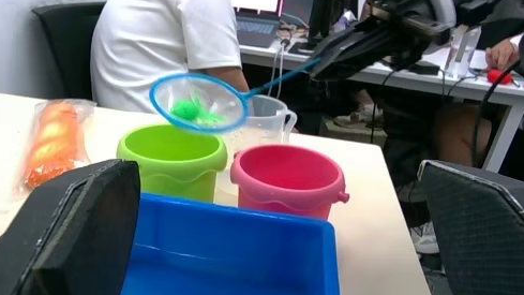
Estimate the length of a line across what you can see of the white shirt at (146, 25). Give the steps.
Real size: about 32.9 cm
Opposite edges: (94, 32), (233, 15)
Apparent size = sqrt((233 - 94)^2 + (32 - 15)^2) = 140 px
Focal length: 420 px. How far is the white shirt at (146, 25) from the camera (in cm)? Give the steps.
Depth = focal length * real size / apparent size = 420 * 32.9 / 140 = 98.7 cm
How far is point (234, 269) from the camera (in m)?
0.386
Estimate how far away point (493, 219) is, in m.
0.072
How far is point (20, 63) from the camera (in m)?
0.901
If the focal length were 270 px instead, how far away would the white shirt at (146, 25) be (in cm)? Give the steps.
Depth = focal length * real size / apparent size = 270 * 32.9 / 140 = 63.5 cm
